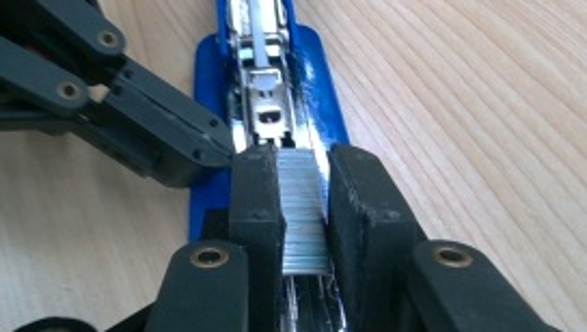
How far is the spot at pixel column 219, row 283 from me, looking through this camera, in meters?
about 0.063 m
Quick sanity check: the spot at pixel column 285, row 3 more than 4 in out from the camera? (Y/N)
Y
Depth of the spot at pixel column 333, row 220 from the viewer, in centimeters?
about 9.2 cm
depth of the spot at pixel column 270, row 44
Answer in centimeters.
about 15.0 cm
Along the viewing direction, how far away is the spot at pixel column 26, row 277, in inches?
about 5.7 in
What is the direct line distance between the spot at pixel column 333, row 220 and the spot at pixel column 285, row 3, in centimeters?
about 9.2 cm
